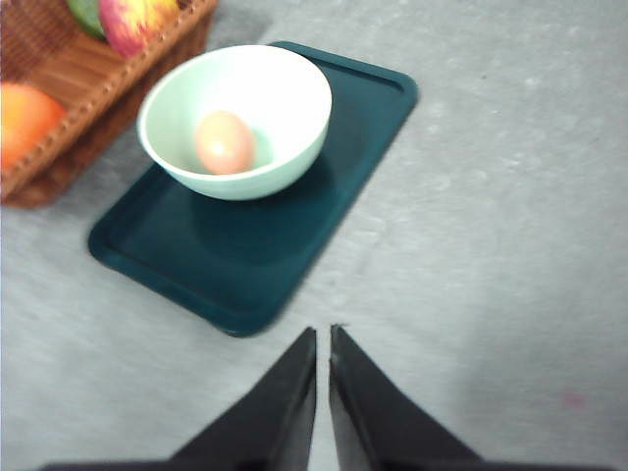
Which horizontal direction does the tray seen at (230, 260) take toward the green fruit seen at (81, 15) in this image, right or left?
left
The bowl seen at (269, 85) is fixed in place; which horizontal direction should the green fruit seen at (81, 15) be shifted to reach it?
right
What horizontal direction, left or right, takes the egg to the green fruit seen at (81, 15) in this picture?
left
